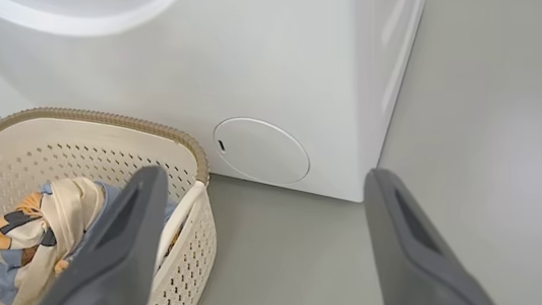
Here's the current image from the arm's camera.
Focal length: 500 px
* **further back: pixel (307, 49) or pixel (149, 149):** pixel (149, 149)
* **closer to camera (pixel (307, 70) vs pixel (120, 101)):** pixel (307, 70)
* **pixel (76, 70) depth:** 53 cm
